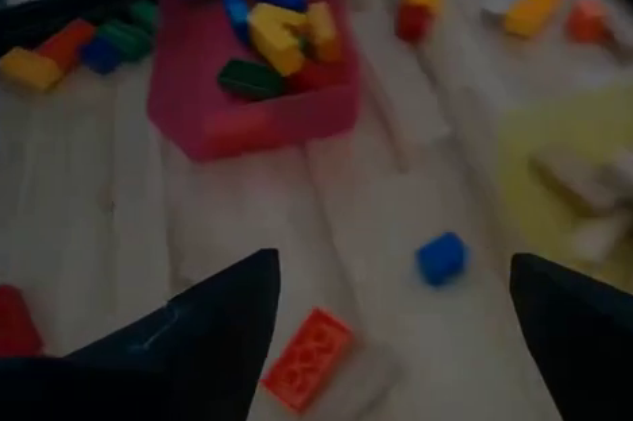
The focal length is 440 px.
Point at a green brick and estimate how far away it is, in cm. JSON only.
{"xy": [249, 80], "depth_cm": 43.7}
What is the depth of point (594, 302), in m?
0.076
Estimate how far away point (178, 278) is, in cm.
35.5
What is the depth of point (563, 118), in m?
0.360
